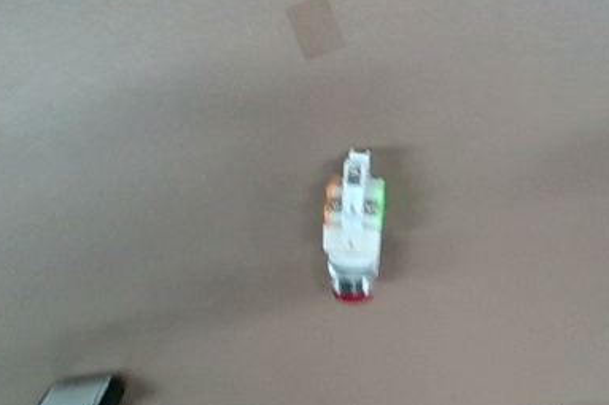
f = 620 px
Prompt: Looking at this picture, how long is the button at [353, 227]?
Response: roughly 8.5 cm

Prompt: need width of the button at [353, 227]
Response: roughly 3.1 cm

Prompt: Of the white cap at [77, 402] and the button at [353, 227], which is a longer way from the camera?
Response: the white cap

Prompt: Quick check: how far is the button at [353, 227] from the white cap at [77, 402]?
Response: roughly 21.7 cm

